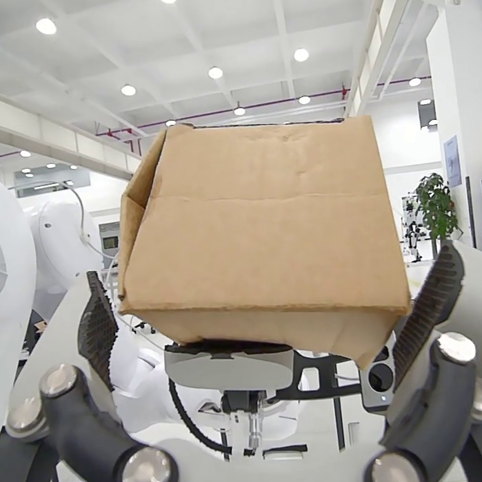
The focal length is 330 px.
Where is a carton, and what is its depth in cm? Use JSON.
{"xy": [256, 234], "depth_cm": 9.6}
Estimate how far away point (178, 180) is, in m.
0.109
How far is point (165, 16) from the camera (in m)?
4.510
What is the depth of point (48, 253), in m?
0.405
